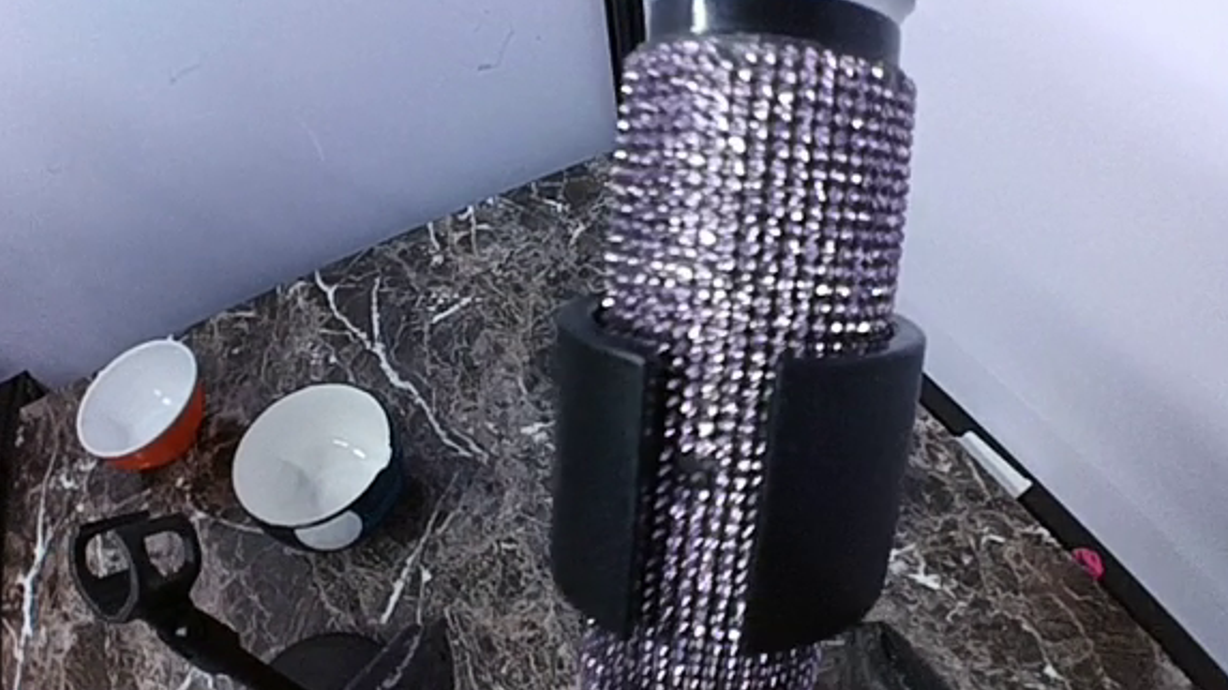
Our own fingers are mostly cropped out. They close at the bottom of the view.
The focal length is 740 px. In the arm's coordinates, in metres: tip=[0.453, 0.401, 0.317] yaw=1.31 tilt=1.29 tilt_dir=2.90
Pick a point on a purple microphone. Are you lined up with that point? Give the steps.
Purple microphone: pixel (742, 365)
Spot straight below the gripper: (647, 664)
Error right in the picture ≈ 0.013 m
Error up in the picture ≈ 0.020 m
Picture right, in the arm's axes = (cos(yaw), sin(yaw)) = (cos(1.31), sin(1.31)) = (0.258, 0.966)
Picture up, in the arm's axes = (-sin(yaw), cos(yaw)) = (-0.966, 0.258)
Move = error right × picture right + error up × picture up = 0.013 × (0.258, 0.966) + 0.020 × (-0.966, 0.258) = (-0.016, 0.018) m
Goal = tip + move = (0.453, 0.401) + (-0.016, 0.018) = (0.437, 0.419) m
Distance to move = √((-0.016)² + 0.018²) = 0.024 m
Lined up (within 0.02 m)? 0.024 ≥ 0.02, so no
